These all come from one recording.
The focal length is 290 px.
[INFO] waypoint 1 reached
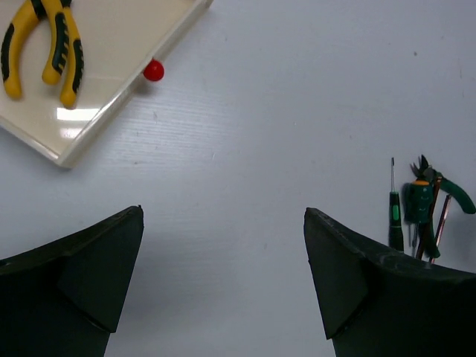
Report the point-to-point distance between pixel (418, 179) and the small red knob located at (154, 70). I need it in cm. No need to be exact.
40 centimetres
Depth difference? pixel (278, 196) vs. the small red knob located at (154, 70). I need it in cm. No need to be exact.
9 centimetres
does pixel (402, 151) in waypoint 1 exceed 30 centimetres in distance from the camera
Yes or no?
yes
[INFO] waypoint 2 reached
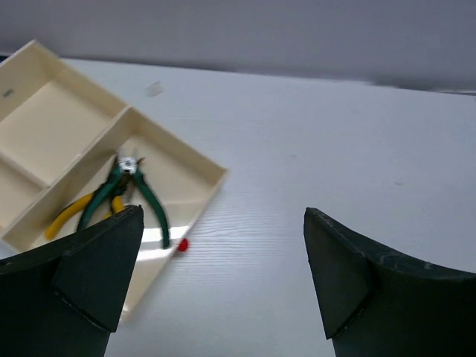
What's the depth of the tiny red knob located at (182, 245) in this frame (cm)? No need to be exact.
39 centimetres
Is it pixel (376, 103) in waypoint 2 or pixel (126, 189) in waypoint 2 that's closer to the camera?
pixel (126, 189) in waypoint 2
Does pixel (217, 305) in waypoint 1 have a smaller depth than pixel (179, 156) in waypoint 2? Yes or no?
yes
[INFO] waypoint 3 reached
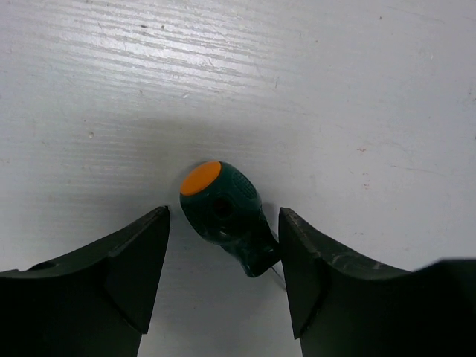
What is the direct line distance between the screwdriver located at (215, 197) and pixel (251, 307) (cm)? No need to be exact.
9 centimetres
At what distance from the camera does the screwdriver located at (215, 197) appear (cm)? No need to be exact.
12 centimetres
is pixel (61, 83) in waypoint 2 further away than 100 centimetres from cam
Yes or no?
no
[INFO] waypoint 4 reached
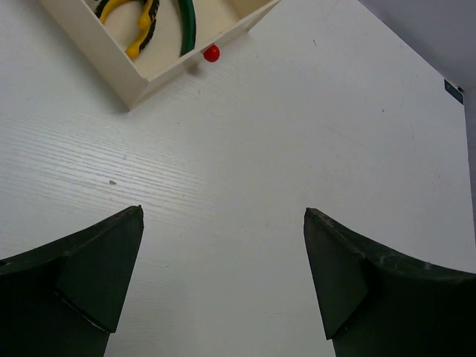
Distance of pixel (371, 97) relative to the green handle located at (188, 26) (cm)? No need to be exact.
39 centimetres
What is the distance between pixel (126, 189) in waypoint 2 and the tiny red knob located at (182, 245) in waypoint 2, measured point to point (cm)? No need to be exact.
12 centimetres
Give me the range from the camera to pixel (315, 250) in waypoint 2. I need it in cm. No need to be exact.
13 centimetres
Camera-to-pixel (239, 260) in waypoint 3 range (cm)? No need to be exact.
14 centimetres
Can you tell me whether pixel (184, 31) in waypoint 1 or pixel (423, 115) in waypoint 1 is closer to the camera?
pixel (184, 31) in waypoint 1
